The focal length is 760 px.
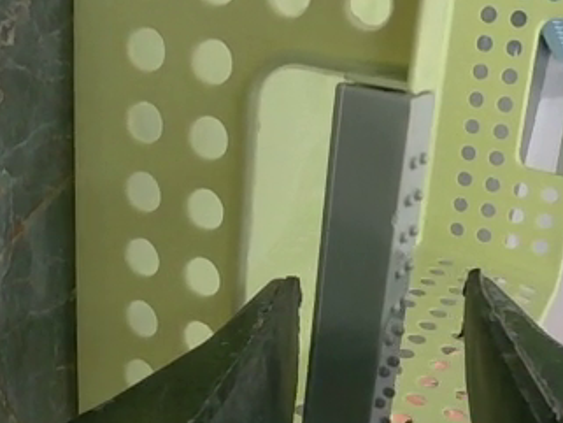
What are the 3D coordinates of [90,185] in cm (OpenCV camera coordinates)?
(-4.1, -0.6, 17.2)

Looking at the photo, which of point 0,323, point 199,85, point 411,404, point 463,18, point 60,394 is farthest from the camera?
point 463,18

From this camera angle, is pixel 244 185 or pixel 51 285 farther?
pixel 51 285

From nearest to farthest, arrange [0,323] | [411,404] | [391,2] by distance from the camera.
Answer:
[391,2], [0,323], [411,404]

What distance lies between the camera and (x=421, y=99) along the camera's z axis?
0.12m

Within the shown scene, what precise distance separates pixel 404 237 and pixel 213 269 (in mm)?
48

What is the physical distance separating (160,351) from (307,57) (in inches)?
3.02

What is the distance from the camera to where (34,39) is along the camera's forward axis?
0.16 m

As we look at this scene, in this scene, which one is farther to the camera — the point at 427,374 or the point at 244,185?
the point at 427,374

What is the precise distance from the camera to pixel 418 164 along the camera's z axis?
12.1cm

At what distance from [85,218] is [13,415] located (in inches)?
1.86

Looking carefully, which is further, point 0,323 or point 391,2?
point 0,323

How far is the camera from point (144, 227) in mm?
165

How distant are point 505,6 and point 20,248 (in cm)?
27.8

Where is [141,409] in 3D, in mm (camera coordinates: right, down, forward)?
(-15, 22, 86)

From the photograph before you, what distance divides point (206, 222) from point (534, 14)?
0.27 meters

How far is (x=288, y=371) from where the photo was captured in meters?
0.13

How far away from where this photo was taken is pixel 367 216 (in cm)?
12.2

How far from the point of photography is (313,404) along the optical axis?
5.38 inches

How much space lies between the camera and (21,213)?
16.8 cm

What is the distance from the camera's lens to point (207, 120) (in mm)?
148

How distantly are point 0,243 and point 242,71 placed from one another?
64mm

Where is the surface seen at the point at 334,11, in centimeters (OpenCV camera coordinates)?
(0.9, -3.4, 12.8)
